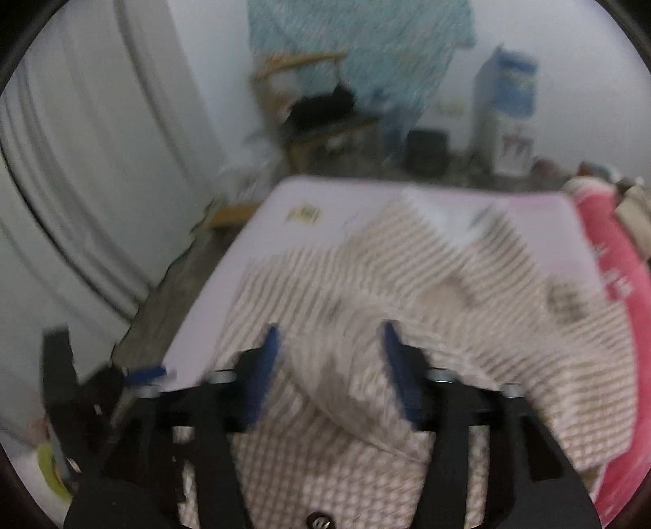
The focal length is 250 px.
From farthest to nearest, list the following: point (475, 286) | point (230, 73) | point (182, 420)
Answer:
1. point (230, 73)
2. point (475, 286)
3. point (182, 420)

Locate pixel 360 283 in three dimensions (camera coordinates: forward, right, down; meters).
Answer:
(0.292, 0.037, 0.018)

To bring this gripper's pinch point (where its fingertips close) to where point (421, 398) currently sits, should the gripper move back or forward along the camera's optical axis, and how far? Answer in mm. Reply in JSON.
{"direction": "back", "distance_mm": 60}

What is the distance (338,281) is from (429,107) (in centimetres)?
141.6

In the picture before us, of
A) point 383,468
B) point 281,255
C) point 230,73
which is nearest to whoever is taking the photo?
point 383,468

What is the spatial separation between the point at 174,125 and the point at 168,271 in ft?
2.726

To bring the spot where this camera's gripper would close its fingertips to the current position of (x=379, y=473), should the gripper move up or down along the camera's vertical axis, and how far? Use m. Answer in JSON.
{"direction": "down", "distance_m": 0.130}

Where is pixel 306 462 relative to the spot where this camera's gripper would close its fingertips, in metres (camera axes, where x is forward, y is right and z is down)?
(0.041, -0.021, 0.134)

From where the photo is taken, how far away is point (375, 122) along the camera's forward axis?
2.819 feet

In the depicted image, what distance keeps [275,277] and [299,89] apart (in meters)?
1.458

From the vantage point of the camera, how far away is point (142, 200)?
3.224 feet

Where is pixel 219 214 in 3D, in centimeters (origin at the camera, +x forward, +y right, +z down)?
(106.4, -50.4, -25.0)

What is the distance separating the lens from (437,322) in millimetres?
242

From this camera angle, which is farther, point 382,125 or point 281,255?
point 382,125

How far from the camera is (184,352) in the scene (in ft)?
0.945

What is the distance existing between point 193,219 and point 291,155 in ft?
2.621

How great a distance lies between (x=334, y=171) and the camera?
4.650 ft

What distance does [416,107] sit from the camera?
118.0cm

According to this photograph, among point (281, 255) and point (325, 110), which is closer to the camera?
point (281, 255)

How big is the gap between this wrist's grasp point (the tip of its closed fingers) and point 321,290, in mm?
169

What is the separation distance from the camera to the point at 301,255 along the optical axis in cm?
35.3

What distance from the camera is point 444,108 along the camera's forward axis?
113.7cm

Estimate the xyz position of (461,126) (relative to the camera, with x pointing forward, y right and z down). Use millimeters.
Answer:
(1179, 798, -856)

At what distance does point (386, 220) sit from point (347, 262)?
0.070m

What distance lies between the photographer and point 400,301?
26.9 centimetres

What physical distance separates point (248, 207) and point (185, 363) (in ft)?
2.827

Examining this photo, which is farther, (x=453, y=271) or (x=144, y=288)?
(x=144, y=288)
